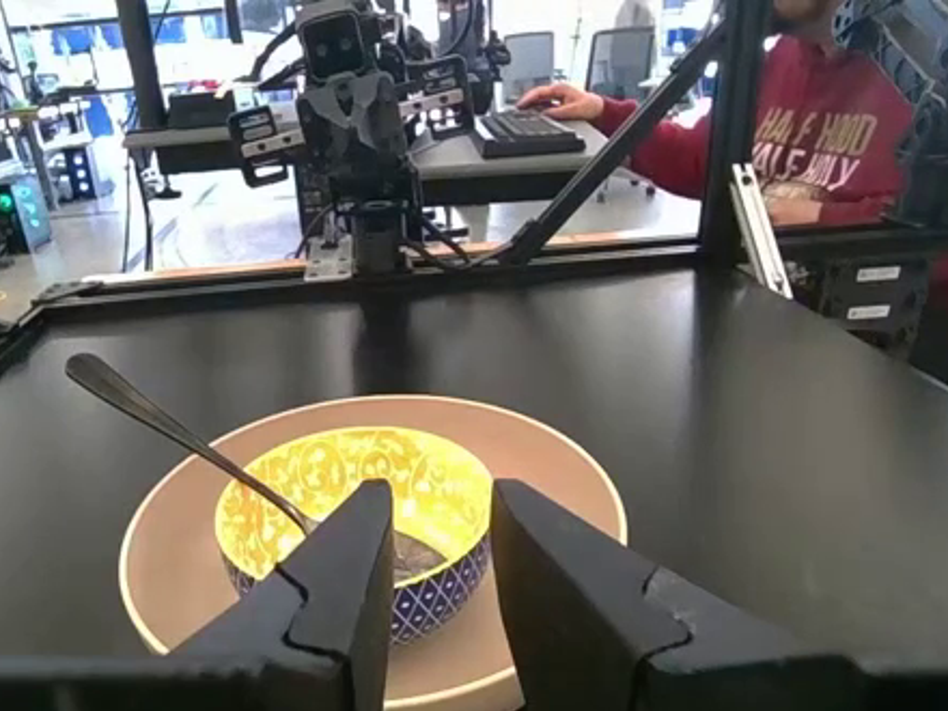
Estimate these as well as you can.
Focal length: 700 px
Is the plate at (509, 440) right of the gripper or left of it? right
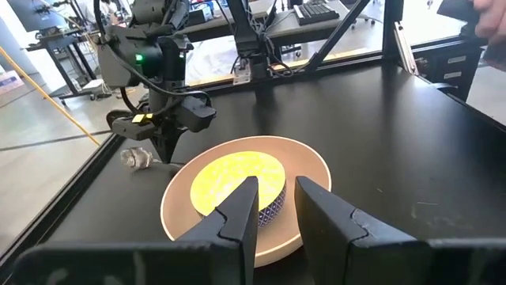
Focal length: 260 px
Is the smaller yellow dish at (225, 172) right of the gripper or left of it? left
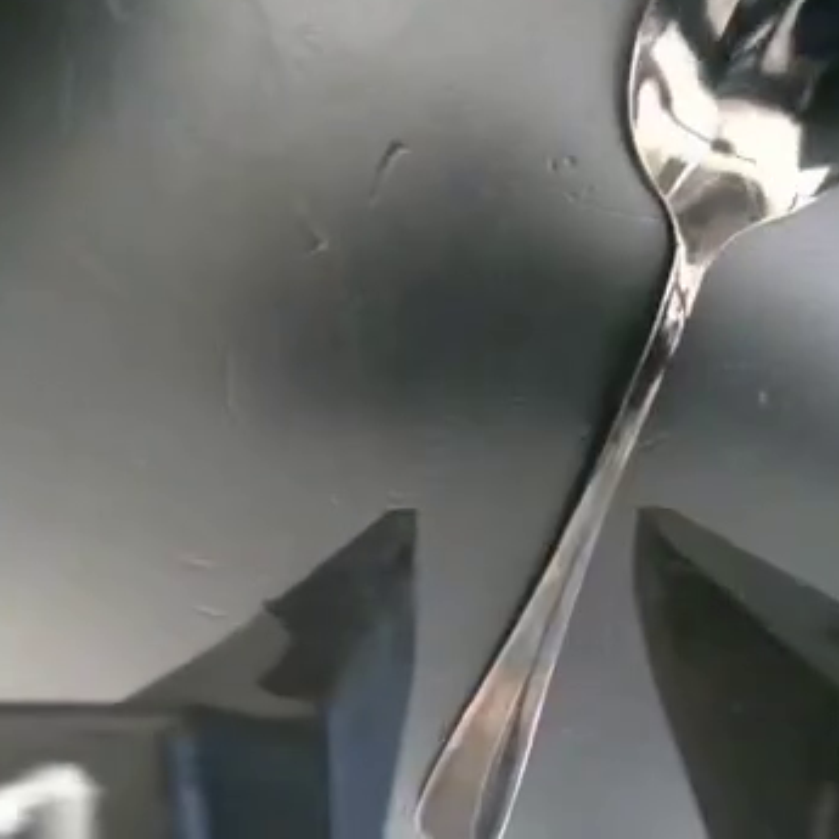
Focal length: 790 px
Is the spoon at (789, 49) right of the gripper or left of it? right
